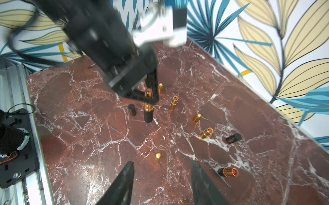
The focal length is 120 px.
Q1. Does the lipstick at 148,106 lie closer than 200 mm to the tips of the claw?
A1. yes

